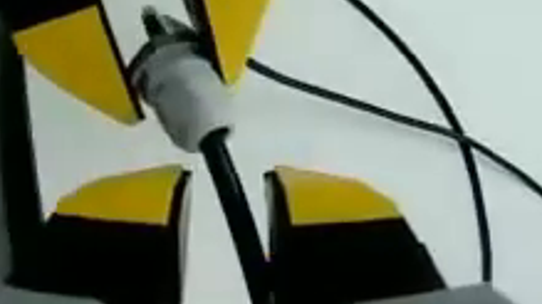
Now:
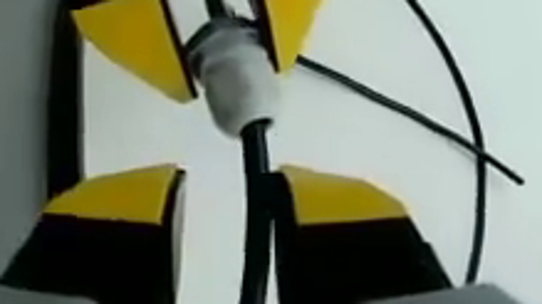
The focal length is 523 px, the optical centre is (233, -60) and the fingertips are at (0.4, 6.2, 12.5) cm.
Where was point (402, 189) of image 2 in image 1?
[381, 189]
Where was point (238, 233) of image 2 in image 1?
[224, 240]
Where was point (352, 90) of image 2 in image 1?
[309, 93]
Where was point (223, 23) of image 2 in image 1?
[165, 40]
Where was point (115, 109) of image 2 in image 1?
[61, 137]
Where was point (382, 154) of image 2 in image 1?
[353, 155]
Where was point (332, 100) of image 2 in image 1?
[288, 106]
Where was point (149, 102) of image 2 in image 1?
[96, 127]
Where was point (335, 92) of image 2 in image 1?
[290, 98]
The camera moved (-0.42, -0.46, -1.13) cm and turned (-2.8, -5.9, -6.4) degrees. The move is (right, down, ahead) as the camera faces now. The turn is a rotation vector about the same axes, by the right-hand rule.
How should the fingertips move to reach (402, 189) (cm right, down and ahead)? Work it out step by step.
Same point in image 1: (381, 189)
Lens distortion: too large to triangulate
Estimated depth ≈ 33.0 cm
Right of the camera ≈ 12.0 cm
Down from the camera ≈ 17.8 cm
From the fingertips = (right, down, depth) − fingertips = (12.0, 17.8, 33.0) − (0.4, 6.2, 12.5) = (11.6, 11.6, 20.5) cm
Between the fingers? no
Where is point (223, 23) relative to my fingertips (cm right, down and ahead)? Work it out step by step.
Same point in image 1: (165, 40)
Lens distortion: too large to triangulate
Estimated depth ≈ 13.3 cm
Right of the camera = (x − centre x) × depth / focal length = (223 − 233) × 13.3 / 523 = -0.3 cm
Down from the camera = (y − centre y) × depth / focal length = (23 − (-60)) × 13.3 / 523 = 2.1 cm
From the fingertips = (right, down, depth) − fingertips = (-0.3, 2.1, 13.3) − (0.4, 6.2, 12.5) = (-0.7, -4.1, 0.8) cm
Between the fingers? no
